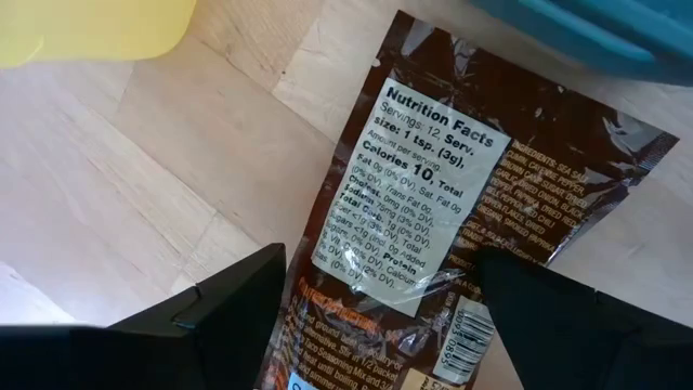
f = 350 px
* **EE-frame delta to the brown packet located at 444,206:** right: 1.5cm, up: 2.2cm, back: 1.0cm
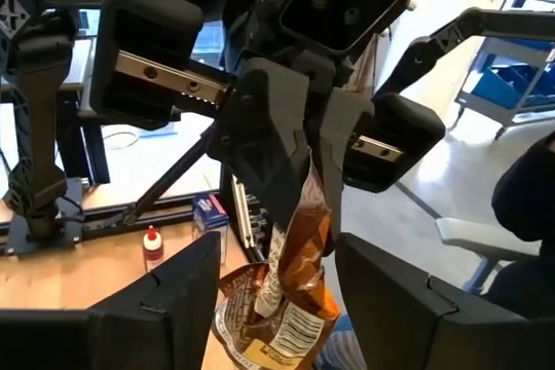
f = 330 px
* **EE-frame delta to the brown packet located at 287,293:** right: 0.4cm, down: 2.0cm, forward: 0.1cm
